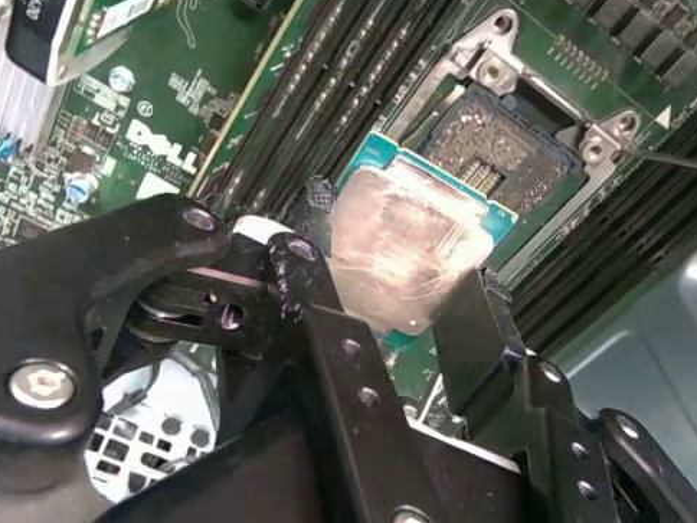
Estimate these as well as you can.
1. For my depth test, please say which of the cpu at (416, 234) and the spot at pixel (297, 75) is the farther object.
spot at pixel (297, 75)
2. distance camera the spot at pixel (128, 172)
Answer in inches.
8.3
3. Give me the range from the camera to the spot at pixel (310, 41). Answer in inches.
7.1
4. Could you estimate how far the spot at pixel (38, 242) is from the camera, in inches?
3.2
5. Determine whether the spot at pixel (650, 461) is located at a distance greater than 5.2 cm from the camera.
yes
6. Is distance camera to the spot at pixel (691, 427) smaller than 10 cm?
no
